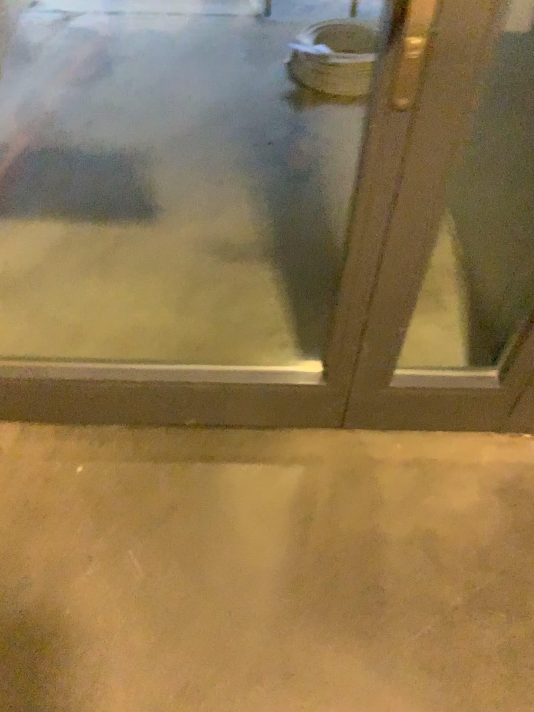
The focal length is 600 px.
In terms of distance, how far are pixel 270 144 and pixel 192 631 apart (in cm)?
182

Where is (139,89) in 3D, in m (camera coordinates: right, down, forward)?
(-0.56, -1.15, 2.66)

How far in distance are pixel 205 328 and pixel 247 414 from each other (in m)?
0.37

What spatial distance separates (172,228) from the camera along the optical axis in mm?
2059

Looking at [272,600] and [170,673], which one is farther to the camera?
[272,600]

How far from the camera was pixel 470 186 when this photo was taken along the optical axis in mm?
1928

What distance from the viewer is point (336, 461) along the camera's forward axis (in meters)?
1.50

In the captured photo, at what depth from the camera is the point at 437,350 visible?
5.76ft

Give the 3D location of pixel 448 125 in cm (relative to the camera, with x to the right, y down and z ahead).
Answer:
(27, -33, 89)

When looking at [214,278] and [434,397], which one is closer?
[434,397]

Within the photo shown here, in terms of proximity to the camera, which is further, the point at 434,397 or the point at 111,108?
the point at 111,108

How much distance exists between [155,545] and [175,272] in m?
0.90

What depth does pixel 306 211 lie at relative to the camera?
213 centimetres

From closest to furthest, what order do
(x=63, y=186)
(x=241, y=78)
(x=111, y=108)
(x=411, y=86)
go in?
1. (x=411, y=86)
2. (x=63, y=186)
3. (x=111, y=108)
4. (x=241, y=78)

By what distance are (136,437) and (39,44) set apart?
2.28 m

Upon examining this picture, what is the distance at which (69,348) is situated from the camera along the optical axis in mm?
1695

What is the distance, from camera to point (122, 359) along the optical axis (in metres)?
1.67

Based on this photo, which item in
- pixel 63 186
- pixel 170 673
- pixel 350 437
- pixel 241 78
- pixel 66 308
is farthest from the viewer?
pixel 241 78

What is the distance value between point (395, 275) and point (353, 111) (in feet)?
5.54

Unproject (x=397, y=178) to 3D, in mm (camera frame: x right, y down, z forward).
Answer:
(212, -274, 962)

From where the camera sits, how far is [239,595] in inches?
50.4

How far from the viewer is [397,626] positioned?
125cm

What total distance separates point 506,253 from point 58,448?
1.29m
